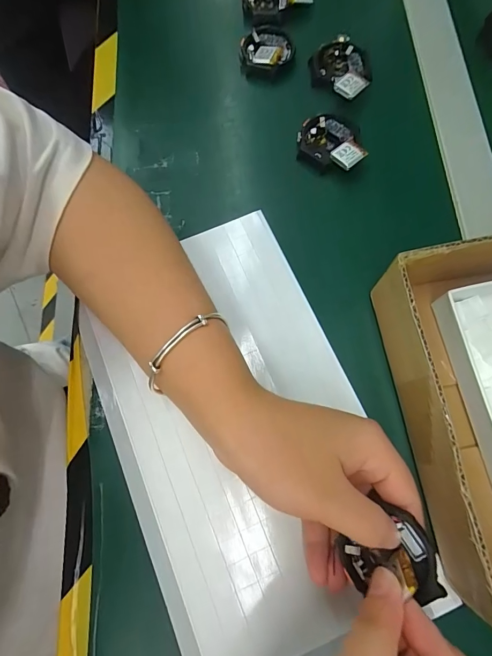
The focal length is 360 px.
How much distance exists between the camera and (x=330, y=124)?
1.000ft

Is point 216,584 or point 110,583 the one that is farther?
point 110,583

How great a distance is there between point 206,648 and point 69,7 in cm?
66.6

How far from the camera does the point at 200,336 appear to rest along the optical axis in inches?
8.07

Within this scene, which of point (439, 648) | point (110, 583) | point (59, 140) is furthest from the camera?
point (110, 583)

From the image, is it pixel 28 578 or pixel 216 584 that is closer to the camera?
pixel 216 584

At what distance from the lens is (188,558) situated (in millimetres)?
234

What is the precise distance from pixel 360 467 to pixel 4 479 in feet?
0.745

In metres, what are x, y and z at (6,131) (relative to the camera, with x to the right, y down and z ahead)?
(-0.131, -0.107, 0.196)

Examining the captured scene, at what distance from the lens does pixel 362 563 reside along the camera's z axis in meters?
0.199

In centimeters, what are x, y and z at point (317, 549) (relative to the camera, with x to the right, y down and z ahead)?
(4.2, 13.0, 21.1)

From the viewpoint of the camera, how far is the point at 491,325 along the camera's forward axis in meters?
0.249

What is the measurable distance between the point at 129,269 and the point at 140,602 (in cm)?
24.2

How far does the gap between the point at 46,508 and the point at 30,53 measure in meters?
0.658

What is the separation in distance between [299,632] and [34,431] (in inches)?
9.26

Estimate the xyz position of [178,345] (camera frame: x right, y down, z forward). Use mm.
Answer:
(-38, 10, 202)

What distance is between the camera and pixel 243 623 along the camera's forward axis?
0.220 m

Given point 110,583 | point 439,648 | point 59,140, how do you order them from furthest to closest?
1. point 110,583
2. point 59,140
3. point 439,648

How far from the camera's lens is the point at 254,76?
32.8 centimetres

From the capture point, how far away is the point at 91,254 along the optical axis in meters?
0.211

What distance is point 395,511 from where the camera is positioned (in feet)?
0.642

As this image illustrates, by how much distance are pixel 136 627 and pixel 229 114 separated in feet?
1.355
